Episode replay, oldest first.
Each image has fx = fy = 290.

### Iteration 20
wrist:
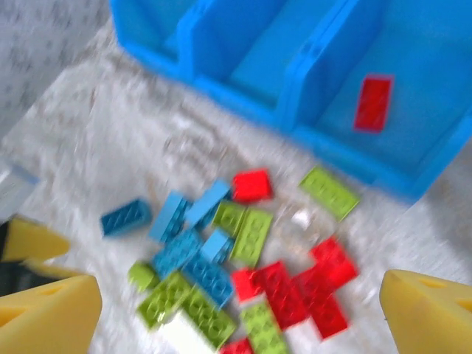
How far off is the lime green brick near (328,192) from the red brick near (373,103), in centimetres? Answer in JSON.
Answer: {"value_cm": 11.6}

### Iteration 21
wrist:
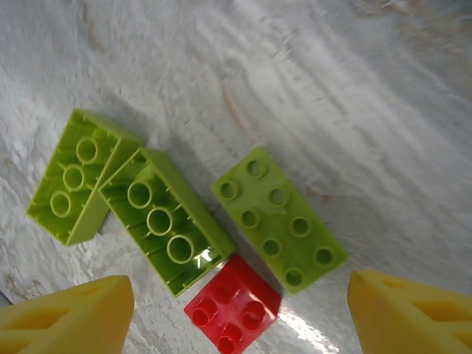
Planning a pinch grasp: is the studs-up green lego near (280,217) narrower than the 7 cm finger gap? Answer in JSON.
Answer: {"value": true}
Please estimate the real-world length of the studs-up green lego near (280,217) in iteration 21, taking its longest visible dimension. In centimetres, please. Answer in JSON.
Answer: {"value_cm": 6.2}
